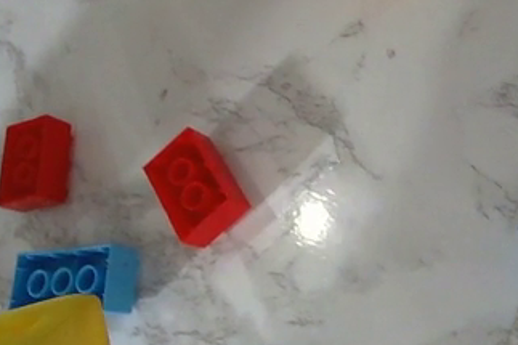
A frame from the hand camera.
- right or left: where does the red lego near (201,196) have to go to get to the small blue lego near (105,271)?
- Left.
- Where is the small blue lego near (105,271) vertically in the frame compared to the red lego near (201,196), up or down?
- Down.
